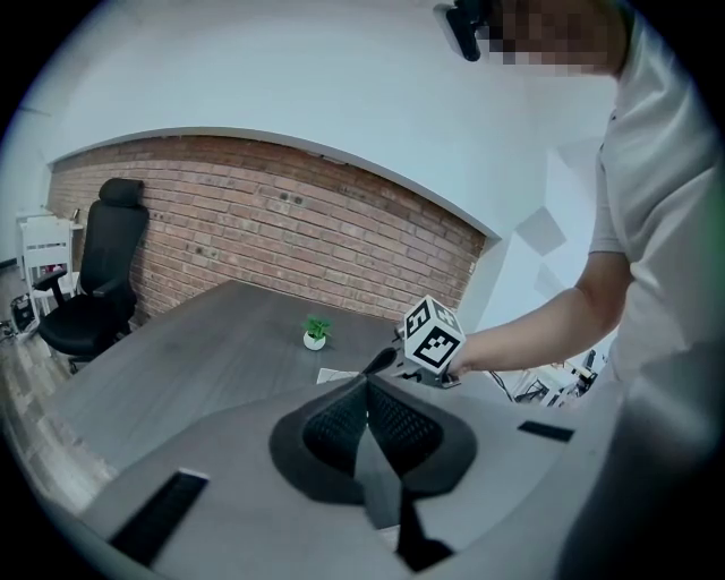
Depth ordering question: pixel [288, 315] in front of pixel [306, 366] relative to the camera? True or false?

False.

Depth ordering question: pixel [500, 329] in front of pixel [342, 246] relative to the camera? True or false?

True.

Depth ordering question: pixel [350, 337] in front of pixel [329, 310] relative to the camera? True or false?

True.

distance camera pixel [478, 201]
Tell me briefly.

The estimated depth of pixel [478, 201] from the camera is 27.8 inches.

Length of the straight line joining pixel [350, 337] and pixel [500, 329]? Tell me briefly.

Pixel [350, 337] and pixel [500, 329] sit about 19.3 inches from each other.

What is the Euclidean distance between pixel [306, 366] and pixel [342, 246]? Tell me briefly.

The 3D distance between pixel [306, 366] and pixel [342, 246] comes to 22.6 inches.

